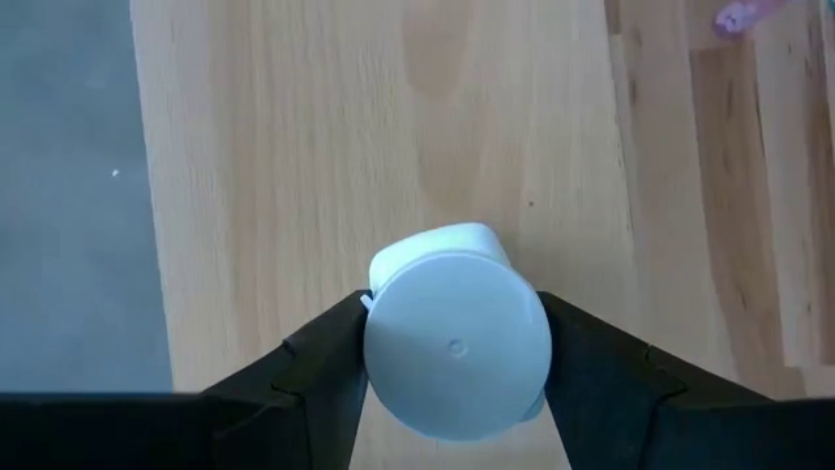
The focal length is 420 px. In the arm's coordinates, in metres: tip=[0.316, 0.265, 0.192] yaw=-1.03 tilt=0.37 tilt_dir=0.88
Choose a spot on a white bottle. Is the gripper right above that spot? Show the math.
White bottle: at (454, 342)
Spot straight below the gripper: (459, 312)
Offset right in the picture ≈ 0.000 m
Offset up in the picture ≈ -0.002 m
Picture right, in the arm's axes = (cos(yaw), sin(yaw)) = (cos(-1.03), sin(-1.03)) = (0.515, -0.857)
Picture up, in the arm's axes = (-sin(yaw), cos(yaw)) = (0.857, 0.515)
Move = offset right × picture right + offset up × picture up = 0.000 × (0.515, -0.857) + (-0.002) × (0.857, 0.515) = (-0.002, -0.001) m
New position = tip + move = (0.316, 0.265) + (-0.002, -0.001) = (0.314, 0.264) m
Distance to move = √((-0.002)² + (-0.001)²) = 0.002 m
Lined up (within 0.02 m)? 0.002 < 0.02, so yes
